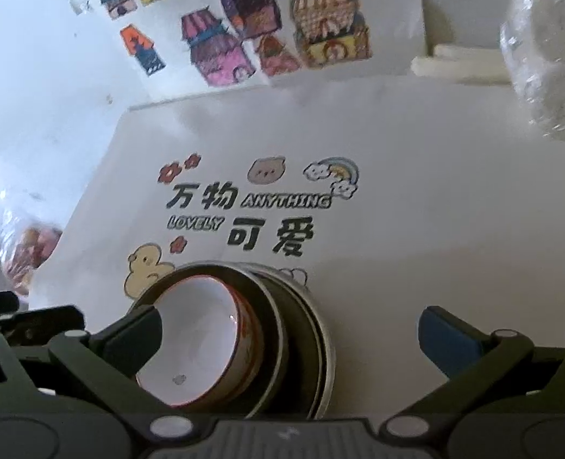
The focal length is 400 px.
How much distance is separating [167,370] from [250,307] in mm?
68

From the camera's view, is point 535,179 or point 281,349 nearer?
point 281,349

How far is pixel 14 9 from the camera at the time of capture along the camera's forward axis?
428mm

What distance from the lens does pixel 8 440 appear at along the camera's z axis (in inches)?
1.77

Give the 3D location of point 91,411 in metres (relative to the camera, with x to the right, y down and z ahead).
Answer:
(-0.032, 0.031, 0.058)

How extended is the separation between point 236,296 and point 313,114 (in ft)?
0.83

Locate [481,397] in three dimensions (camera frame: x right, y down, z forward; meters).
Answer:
(0.036, 0.031, 0.064)

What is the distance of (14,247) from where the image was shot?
1092 millimetres

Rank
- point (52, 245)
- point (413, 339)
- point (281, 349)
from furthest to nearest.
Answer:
point (52, 245) > point (413, 339) > point (281, 349)

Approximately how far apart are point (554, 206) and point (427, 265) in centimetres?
11.9

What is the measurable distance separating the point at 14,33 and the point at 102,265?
404 millimetres

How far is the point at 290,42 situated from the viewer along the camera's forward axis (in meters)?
0.42

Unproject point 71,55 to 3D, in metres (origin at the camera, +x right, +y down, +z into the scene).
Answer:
(-0.312, -0.252, 0.499)

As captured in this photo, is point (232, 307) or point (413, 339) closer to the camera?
point (232, 307)

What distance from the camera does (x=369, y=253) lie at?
0.32 metres

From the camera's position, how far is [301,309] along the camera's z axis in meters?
0.27

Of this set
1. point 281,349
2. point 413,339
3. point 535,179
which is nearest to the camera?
point 281,349

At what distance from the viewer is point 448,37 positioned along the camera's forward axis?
0.36 metres

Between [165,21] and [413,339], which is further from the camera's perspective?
[165,21]

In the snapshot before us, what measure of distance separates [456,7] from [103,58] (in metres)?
0.46

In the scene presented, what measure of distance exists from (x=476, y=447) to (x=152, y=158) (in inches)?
19.52

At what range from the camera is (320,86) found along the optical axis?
447mm

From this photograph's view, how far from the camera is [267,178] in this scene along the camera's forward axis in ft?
1.31
